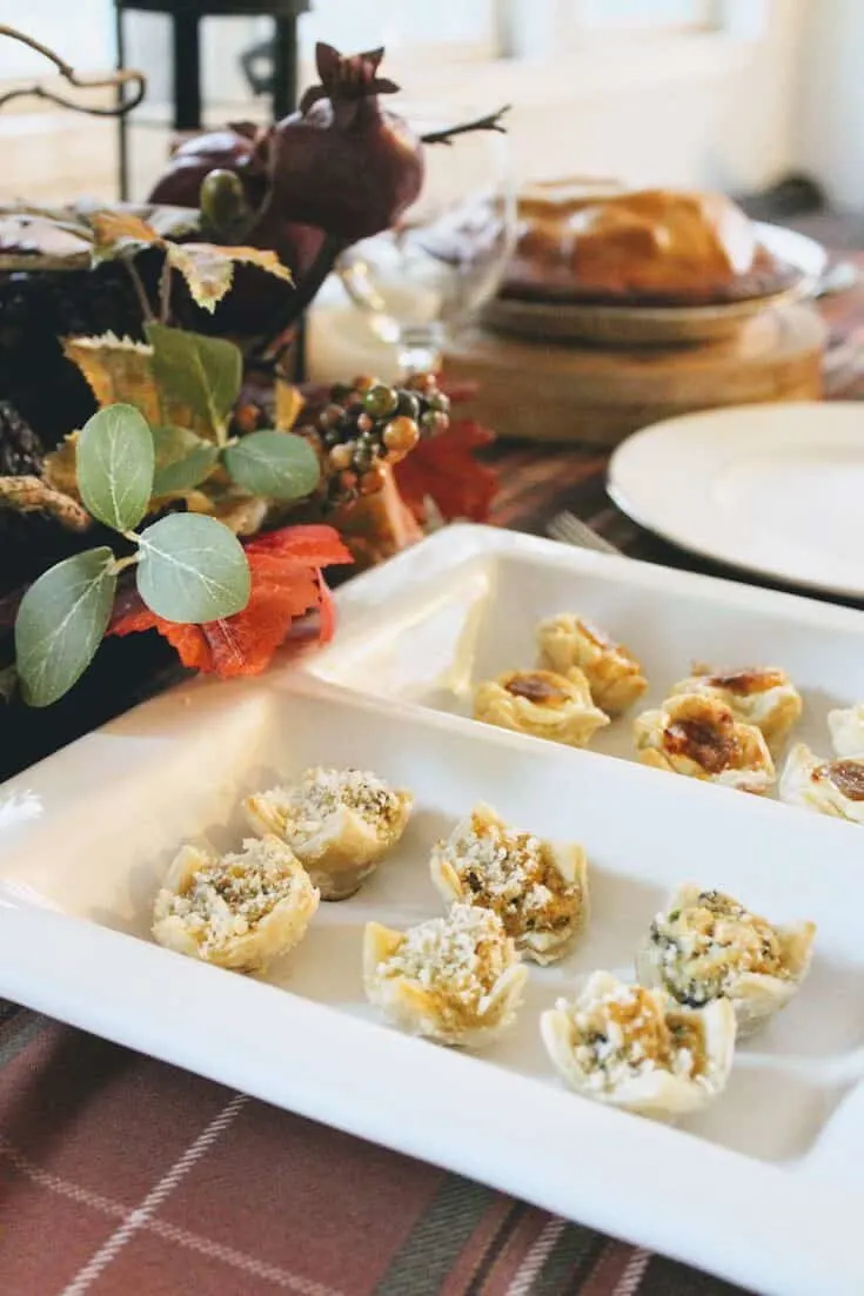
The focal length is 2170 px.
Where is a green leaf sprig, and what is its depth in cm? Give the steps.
Position in the image: (159, 557)
Edges: (39, 705), (153, 438)
Size in pixels = √((153 - 39)² + (705 - 438)²) = 290 px
Actual size ≈ 10.3 cm
Distance from the camera = focal length · actual size / size in pixels = 2170 · 10.3 / 290 = 77.1 cm
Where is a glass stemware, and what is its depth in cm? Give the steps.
Position in the image: (439, 246)
Edges: (400, 364), (477, 113)
Size in pixels = √((477 - 400)² + (364 - 113)²) = 263 px
Actual size ≈ 14.0 cm
Distance from the camera = focal length · actual size / size in pixels = 2170 · 14.0 / 263 = 115.5 cm
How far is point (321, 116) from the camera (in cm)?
89.4
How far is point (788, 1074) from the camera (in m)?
0.704
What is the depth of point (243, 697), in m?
0.812
